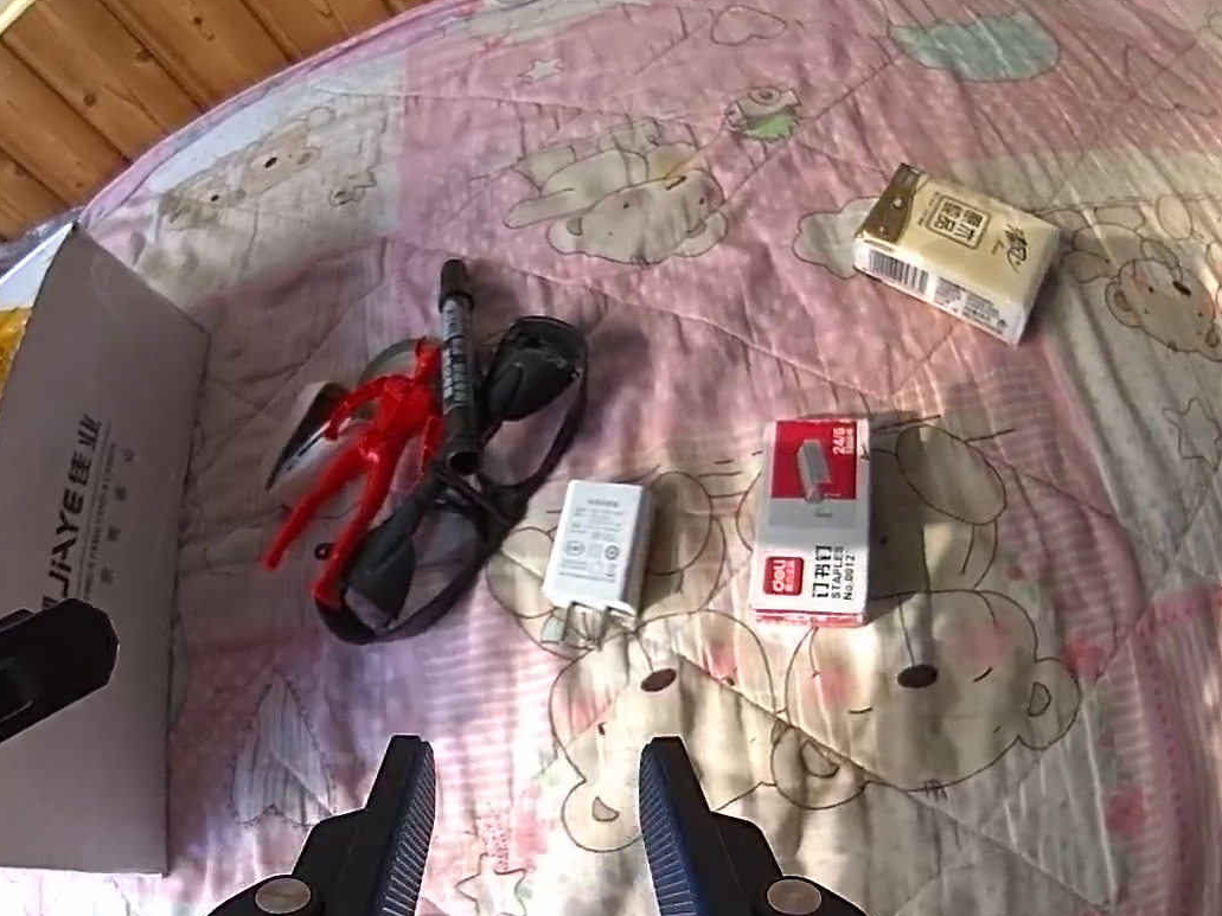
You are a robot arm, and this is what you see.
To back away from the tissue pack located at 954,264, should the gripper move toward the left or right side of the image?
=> left
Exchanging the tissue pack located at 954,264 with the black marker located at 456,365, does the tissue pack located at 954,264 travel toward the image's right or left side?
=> left
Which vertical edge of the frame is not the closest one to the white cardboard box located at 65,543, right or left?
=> right
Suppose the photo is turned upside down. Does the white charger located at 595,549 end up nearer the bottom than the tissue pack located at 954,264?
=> no
